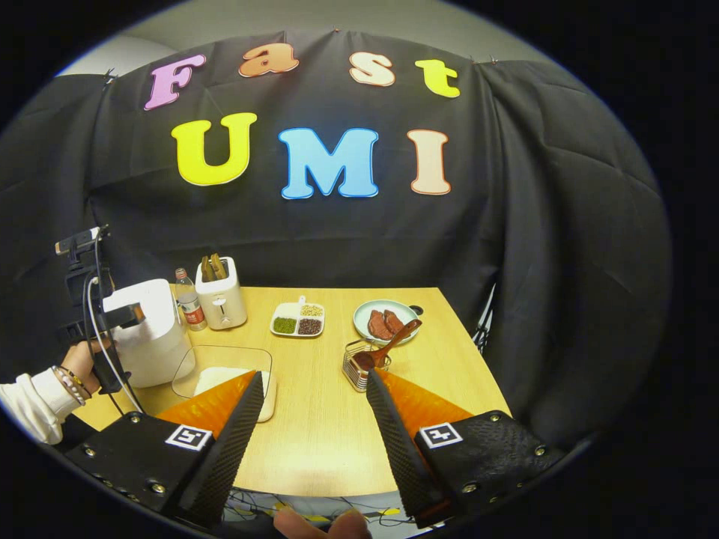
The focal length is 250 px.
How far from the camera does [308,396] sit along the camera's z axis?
0.459 metres

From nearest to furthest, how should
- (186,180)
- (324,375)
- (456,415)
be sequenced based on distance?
(456,415), (324,375), (186,180)

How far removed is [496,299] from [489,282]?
10.3cm

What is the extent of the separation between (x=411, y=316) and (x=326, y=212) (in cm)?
50.6

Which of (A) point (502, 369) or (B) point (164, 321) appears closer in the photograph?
(B) point (164, 321)

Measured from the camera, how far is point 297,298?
32.03 inches

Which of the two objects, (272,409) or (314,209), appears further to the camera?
(314,209)

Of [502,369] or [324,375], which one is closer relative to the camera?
[324,375]

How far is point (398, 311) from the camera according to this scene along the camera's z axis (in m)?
0.795

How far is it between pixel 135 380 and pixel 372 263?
2.997 feet

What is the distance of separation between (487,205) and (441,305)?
53.4 cm

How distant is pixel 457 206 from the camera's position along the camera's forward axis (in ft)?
2.961

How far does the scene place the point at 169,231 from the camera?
0.690 m

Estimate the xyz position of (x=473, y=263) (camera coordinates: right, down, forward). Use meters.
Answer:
(0.501, -0.033, 0.962)

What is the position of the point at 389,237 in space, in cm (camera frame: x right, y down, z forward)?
(12.1, -13.9, 92.6)

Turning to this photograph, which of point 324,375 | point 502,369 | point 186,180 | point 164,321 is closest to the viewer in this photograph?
point 164,321

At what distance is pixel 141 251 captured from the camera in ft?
2.151

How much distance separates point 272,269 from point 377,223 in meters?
0.456

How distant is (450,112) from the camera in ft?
2.394

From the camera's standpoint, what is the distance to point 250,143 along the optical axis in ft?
2.182

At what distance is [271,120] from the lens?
646 mm

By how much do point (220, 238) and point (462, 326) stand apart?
3.100 feet

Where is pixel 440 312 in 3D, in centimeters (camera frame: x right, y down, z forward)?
(29.5, 17.1, 82.0)
